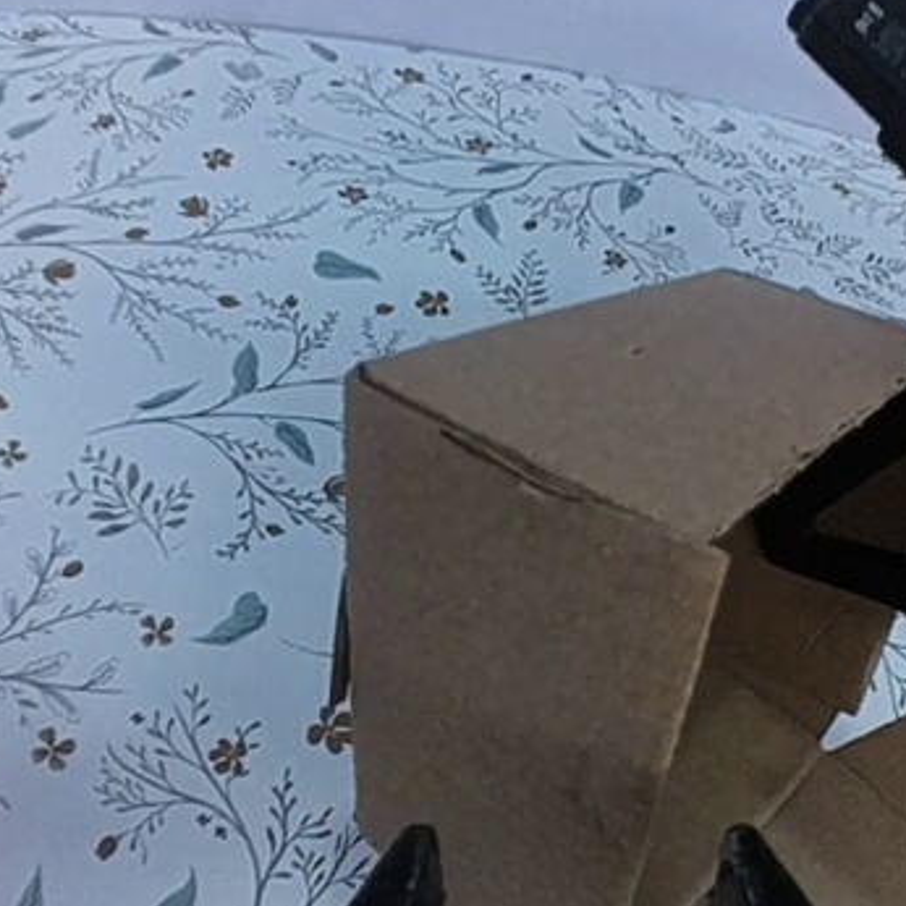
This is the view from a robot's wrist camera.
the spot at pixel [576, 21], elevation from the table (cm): 4
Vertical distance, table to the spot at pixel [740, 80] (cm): 2
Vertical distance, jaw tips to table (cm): 19
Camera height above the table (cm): 29
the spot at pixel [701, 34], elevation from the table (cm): 5
